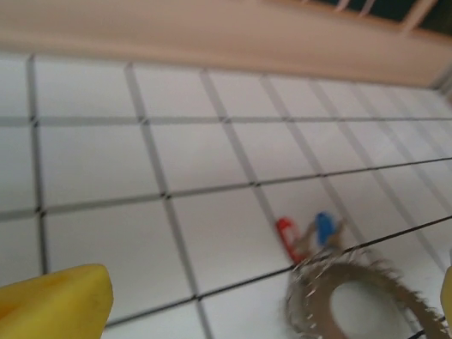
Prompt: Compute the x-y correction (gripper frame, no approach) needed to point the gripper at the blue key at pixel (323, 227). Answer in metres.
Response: Move the gripper 0.054 m to the right and 0.163 m down.

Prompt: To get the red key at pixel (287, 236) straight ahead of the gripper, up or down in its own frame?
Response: In the end effector's frame, the vertical direction toward the red key at pixel (287, 236) is down.

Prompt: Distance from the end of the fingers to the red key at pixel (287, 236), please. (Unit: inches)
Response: 10.2 in from the fingertips.

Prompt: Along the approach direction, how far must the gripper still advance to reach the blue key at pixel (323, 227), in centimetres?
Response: I'd say 23.4 cm.

